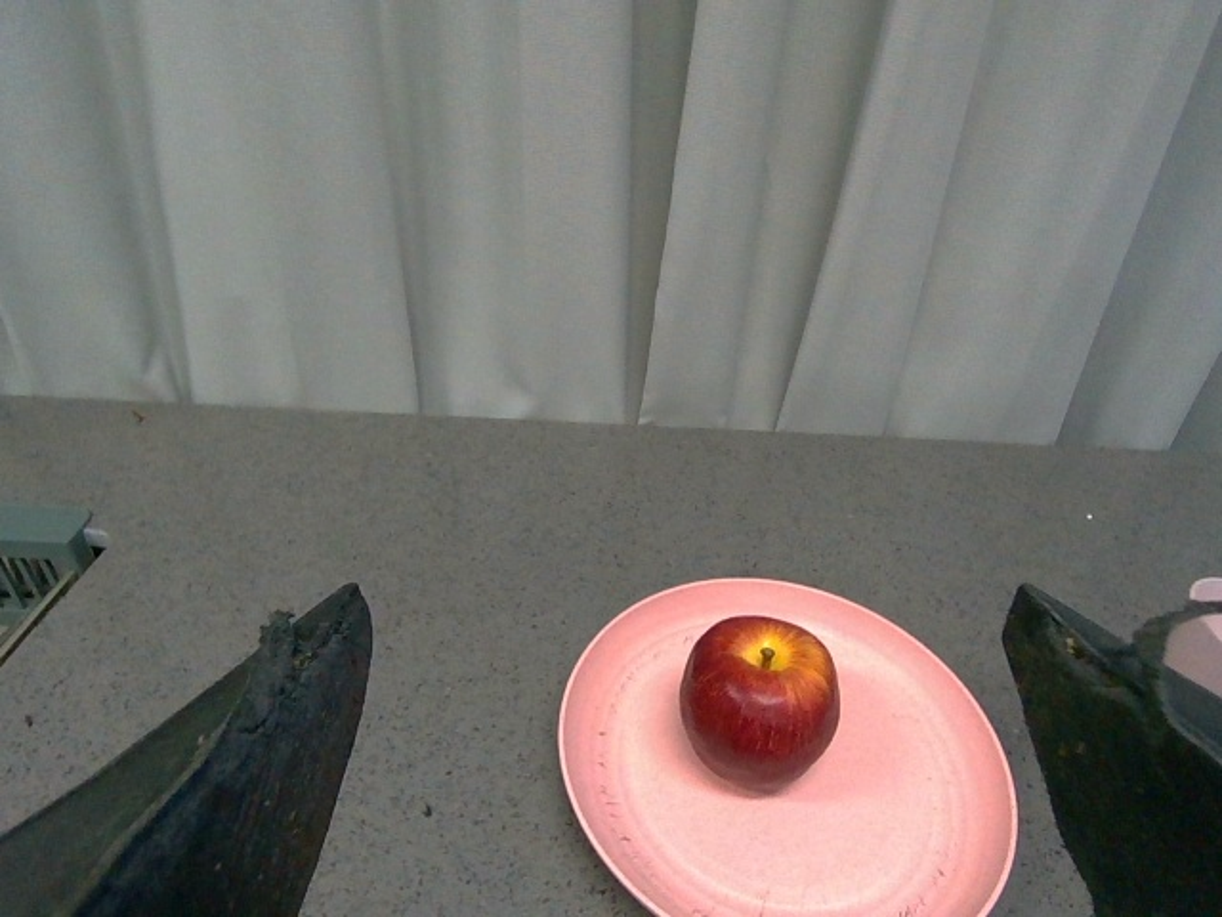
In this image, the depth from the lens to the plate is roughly 378 mm.
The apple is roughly 75 mm across.
